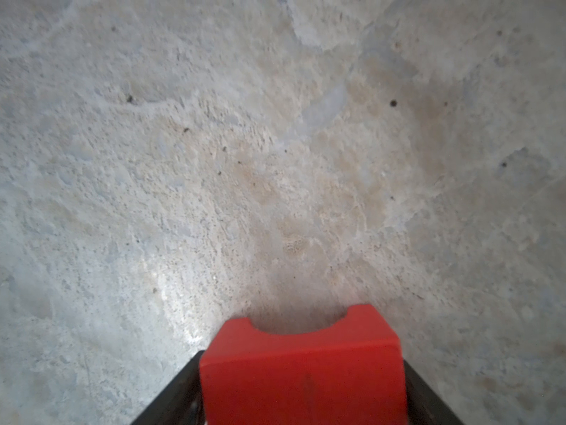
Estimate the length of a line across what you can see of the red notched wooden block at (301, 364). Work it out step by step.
Physical size: about 6.1 cm
Opposite edges: (200, 364), (403, 364)
Size in pixels = 403 - 200 = 203 px
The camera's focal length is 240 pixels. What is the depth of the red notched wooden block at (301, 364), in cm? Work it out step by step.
Distance from the camera = focal length * physical size / size in pixels = 240 * 6.1 / 203 = 7.2 cm
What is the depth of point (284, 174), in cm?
9.7
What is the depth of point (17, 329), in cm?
10.3
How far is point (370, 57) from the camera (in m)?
0.094
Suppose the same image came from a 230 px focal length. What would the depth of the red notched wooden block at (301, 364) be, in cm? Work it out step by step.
Distance from the camera = focal length * physical size / size in pixels = 230 * 6.1 / 203 = 6.9 cm
